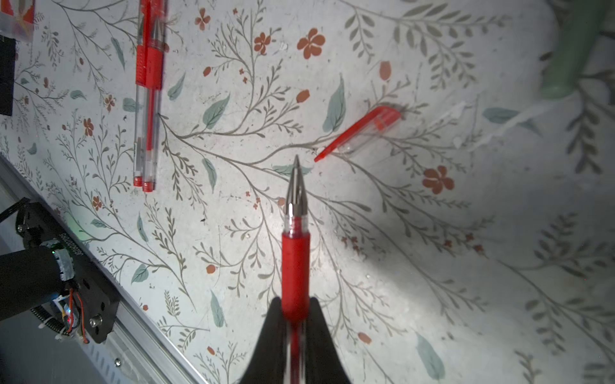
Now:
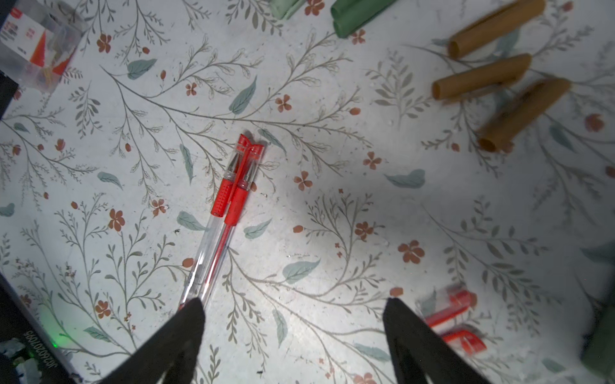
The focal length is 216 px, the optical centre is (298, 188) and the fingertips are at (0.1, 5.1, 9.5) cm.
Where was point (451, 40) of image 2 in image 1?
out of view
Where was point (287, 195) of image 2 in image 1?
[192, 42]
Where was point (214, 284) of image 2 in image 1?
[157, 153]
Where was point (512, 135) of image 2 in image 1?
out of view
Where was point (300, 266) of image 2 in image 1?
[215, 108]
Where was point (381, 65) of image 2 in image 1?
out of view
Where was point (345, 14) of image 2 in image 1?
out of view
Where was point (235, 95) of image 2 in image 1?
out of view
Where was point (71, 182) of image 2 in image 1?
[58, 109]
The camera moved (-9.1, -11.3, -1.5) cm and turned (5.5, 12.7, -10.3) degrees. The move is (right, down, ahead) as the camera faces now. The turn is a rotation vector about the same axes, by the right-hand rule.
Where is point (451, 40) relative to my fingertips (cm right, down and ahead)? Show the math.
In image 1: out of view, so can't triangulate
Depth ≈ 15.2 cm
Right of the camera ≈ 10.9 cm
Down from the camera ≈ -9.8 cm
Offset = (right, down, depth) - fingertips = (10.9, -9.8, 15.2) - (0.1, 5.1, 9.5) = (10.8, -14.9, 5.7) cm
Between the fingers? no
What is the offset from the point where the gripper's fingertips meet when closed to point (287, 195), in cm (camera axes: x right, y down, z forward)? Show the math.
In image 1: (192, 42)
Lens distortion: small
Corrected for the turn = (192, 42) rotated by (-5.5, -12.7, 10.3) degrees = (164, 33)
Disparity in y = 33 - 195 = -162 px
Pixels from centre = 33 - 188 = -155 px
Depth = (focal length × move down - pixels from centre × move ahead) / disparity = (216 × (-11.3) - (-155) × (-1.5)) / (-162) = (-2440.8 - 232.5) / (-162) = -2673.3 / (-162) = 16.5 cm
Right of the camera = (x - centre x) × depth / focal length = (287 - 298) × 16.5 / 216 = -0.8 cm
Down from the camera = (y - centre y) × depth / focal length = (195 - 188) × 16.5 / 216 = 0.5 cm
Offset = (right, down, depth) - fingertips = (-0.8, 0.5, 16.5) - (0.1, 5.1, 9.5) = (-0.9, -4.6, 7.0) cm
Between the fingers? no
